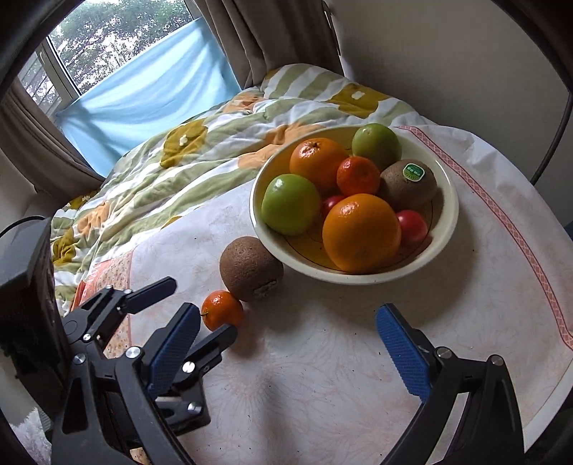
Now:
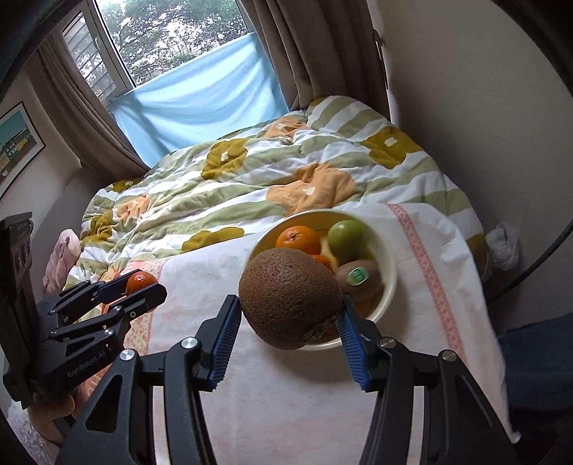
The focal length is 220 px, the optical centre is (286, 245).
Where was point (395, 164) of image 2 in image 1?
[368, 113]
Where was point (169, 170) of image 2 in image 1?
[125, 172]
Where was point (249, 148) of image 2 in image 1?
[209, 125]
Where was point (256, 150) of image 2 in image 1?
[217, 124]
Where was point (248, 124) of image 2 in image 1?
[200, 110]
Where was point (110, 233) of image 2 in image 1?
[74, 252]
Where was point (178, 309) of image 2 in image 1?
hidden
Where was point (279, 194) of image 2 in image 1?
[251, 160]
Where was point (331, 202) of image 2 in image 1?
hidden
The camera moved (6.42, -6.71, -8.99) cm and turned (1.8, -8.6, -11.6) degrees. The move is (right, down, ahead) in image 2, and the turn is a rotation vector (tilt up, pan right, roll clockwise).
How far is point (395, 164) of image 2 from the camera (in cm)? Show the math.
Same point in image 1: (368, 113)
Lens distortion: too large to triangulate
Depth by eye ≈ 62.6 cm
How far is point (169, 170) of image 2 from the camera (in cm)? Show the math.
Same point in image 1: (125, 172)
Lens distortion: too large to triangulate
Depth by eye ≈ 108.6 cm
